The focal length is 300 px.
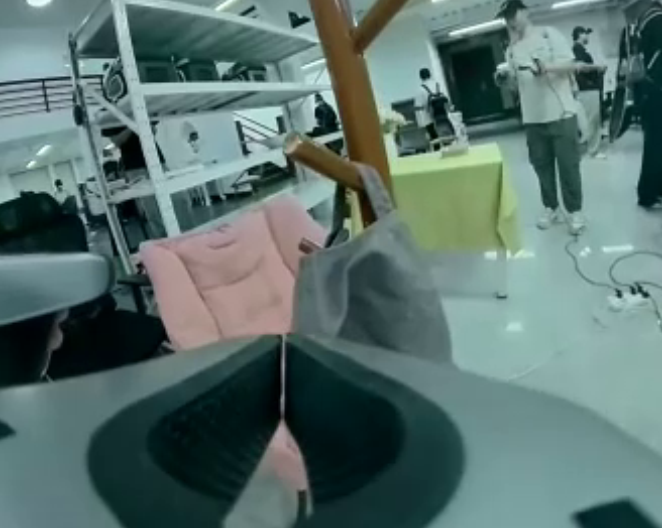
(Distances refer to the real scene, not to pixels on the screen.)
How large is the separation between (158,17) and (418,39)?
438.4cm

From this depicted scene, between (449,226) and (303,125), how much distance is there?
1.732m

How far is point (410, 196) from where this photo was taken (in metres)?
1.544

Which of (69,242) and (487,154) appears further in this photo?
(487,154)

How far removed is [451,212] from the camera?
4.845ft

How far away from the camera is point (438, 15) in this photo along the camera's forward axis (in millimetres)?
3665

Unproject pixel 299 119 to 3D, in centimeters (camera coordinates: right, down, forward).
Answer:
(-26.7, -131.5, 255.9)

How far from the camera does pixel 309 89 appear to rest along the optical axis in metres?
1.977

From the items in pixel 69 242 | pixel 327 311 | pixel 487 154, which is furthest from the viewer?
pixel 487 154

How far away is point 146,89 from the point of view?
2.983 feet

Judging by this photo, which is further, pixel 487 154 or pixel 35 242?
pixel 487 154

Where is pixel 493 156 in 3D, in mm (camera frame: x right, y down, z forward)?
(823, -494, 1384)

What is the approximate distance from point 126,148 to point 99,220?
3858 millimetres

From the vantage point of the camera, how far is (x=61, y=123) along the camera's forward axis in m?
4.462

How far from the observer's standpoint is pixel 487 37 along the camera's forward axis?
11.977 feet

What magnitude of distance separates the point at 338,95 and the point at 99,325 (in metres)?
1.583

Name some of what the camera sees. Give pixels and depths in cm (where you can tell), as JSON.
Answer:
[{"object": "gray bag", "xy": [378, 281], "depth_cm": 20.1}, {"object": "person", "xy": [552, 127]}]

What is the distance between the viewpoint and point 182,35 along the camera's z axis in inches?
49.21
